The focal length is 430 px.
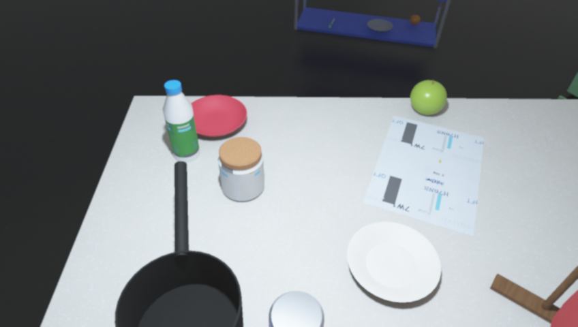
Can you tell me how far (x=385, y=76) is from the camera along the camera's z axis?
2.380 m

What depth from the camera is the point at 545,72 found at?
2442mm

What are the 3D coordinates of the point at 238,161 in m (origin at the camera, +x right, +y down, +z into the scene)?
(-0.092, -0.003, 0.770)

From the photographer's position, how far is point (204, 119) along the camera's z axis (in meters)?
1.005

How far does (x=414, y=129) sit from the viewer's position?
1.002m

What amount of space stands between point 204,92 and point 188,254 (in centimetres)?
169.6

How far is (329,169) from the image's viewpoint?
0.903 metres

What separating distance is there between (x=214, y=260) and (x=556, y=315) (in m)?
0.460

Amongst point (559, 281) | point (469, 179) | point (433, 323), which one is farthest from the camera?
point (469, 179)

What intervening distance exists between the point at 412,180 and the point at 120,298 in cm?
59.0

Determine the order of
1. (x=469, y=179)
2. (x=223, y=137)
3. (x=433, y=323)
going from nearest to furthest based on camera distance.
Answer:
(x=433, y=323) < (x=469, y=179) < (x=223, y=137)

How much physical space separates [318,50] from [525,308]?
210.3 cm

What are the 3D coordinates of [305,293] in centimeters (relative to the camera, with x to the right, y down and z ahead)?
(2.3, 17.8, 58.1)

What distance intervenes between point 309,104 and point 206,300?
556 mm

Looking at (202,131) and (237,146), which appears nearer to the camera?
(237,146)

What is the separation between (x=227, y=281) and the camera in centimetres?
65.4

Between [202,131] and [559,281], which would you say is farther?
[202,131]

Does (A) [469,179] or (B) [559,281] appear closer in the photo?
(B) [559,281]

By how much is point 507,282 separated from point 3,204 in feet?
5.850

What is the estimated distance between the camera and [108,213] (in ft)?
2.653

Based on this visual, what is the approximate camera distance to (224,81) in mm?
2316

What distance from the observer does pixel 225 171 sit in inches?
30.76

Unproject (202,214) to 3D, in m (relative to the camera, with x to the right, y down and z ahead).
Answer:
(-0.164, 0.097, 0.812)
